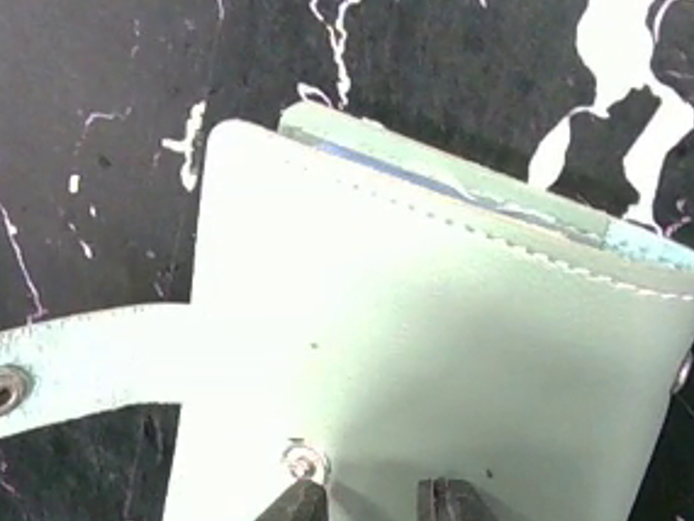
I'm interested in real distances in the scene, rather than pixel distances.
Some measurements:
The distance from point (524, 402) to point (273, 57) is 7 centimetres.
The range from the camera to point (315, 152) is 14 centimetres.
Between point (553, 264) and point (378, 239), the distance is 3 centimetres.
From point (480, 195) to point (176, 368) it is 6 centimetres.
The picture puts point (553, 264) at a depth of 13 centimetres.
